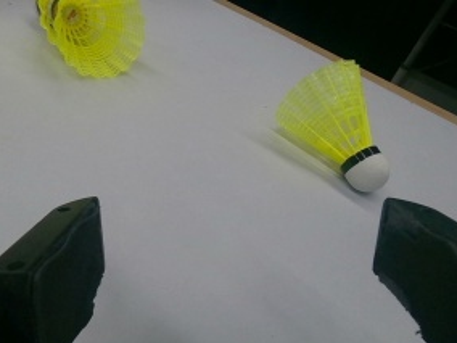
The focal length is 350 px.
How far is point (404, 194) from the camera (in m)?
0.242
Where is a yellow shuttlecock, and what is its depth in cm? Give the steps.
Position in the image: (94, 28)
Edges: (49, 38), (144, 38)
Size in the image = 144 − 49 = 95 px
Real size ≈ 6.7 cm
Depth = focal length × real size ÷ size in the image = 350 × 6.7 ÷ 95 = 24.7 cm
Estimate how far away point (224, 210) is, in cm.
18.9
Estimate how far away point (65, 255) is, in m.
0.073
